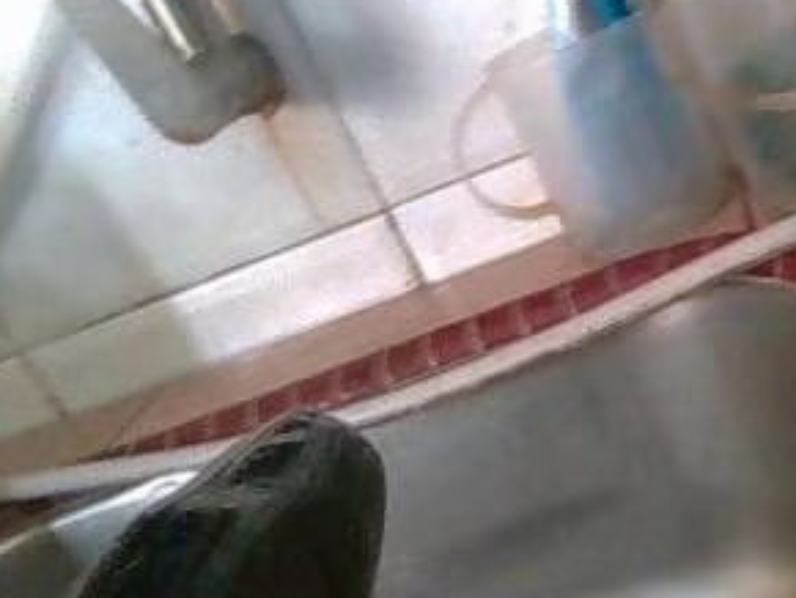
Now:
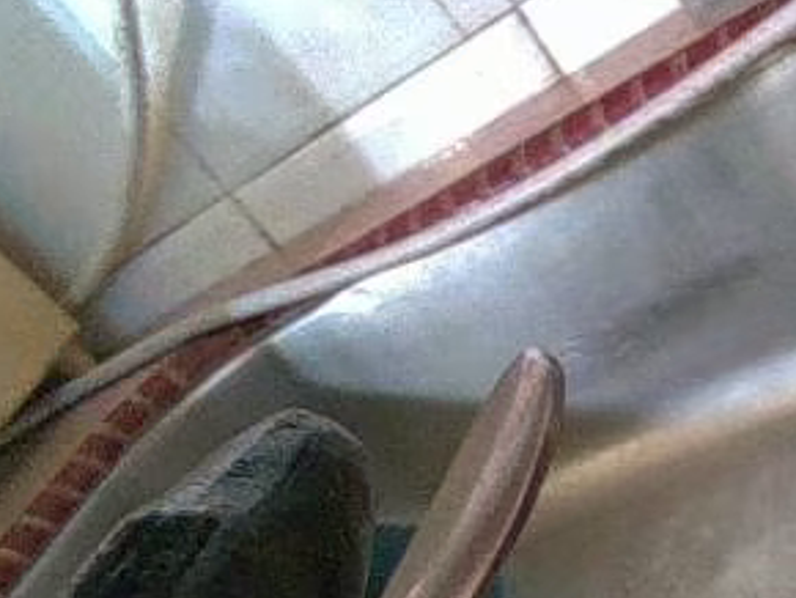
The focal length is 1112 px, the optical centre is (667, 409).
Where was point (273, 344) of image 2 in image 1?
[55, 530]
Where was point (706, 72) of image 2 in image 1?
[602, 314]
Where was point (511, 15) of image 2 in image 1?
[381, 217]
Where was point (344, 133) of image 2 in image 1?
[171, 307]
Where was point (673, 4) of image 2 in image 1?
[555, 234]
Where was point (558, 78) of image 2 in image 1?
[418, 285]
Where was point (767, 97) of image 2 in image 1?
[651, 342]
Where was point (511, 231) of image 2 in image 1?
hidden
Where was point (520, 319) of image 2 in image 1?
hidden
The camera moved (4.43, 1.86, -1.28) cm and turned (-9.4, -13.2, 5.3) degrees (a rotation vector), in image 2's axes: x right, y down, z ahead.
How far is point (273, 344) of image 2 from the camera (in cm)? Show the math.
Same point in image 1: (55, 530)
Lens distortion: small
Corrected for the turn = (55, 530) rotated by (9.4, 13.2, -5.3) degrees = (363, 383)
Parallax in x = 363 − 273 = 90 px
Pixels from centre = 363 − 667 = -304 px
Depth = (focal length × move right − pixels from centre × move ahead) / parallax = (1112 × 4.43 − (-304) × (-1.28)) / 90 = (4926.16 − 389.12) / 90 = 4537.04 / 90 = 50.4 cm
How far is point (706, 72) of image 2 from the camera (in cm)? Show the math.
Same point in image 1: (602, 314)
Lens distortion: small
Corrected for the turn = (602, 314) rotated by (9.4, 13.2, -5.3) degrees = (844, 118)
Parallax in x = 844 − 706 = 138 px
Pixels from centre = 844 − 667 = 177 px
Depth = (focal length × move right − pixels from centre × move ahead) / parallax = (1112 × 4.43 − 177 × (-1.28)) / 138 = (4926.16 − (-226.56)) / 138 = 5152.72 / 138 = 37.3 cm
